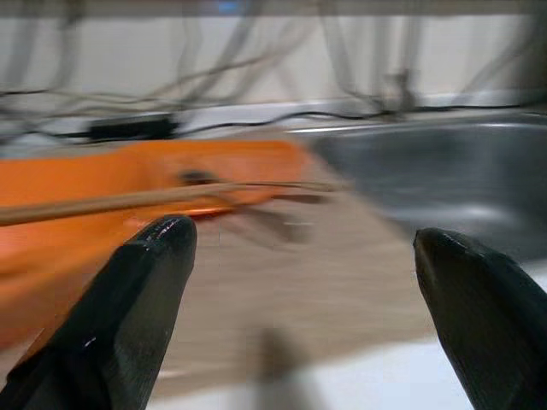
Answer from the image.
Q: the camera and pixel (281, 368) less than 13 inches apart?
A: Yes.
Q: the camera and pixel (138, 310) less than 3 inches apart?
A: Yes.
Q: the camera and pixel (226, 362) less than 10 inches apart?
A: Yes.
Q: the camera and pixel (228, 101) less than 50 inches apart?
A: Yes.
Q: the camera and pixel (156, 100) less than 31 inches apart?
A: Yes.
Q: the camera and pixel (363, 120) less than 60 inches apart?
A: Yes.
